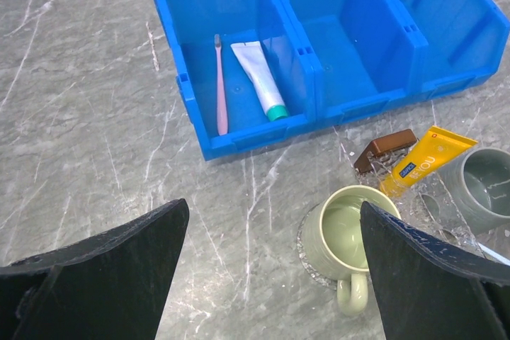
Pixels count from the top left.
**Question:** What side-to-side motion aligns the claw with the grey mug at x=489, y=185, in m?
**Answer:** right by 0.291

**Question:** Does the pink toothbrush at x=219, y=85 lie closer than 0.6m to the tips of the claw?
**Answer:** Yes

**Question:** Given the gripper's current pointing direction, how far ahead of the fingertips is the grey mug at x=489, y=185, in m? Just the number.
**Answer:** 0.176

